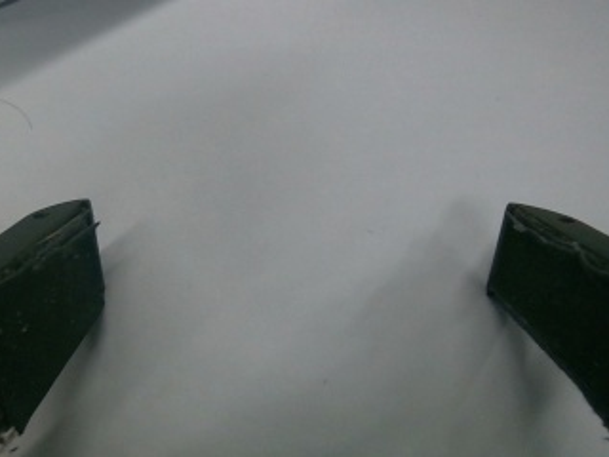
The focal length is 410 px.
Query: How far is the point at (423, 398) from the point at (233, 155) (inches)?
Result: approximately 2.9 inches
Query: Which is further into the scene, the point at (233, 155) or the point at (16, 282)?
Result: the point at (233, 155)
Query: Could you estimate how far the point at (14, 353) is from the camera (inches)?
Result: approximately 2.2 inches
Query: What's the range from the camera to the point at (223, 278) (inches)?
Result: approximately 3.8 inches
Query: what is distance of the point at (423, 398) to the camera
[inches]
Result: approximately 3.6 inches
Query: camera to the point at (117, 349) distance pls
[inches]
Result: approximately 3.5 inches
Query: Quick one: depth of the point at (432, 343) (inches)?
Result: approximately 3.8 inches
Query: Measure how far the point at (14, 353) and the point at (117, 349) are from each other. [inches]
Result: approximately 1.3 inches
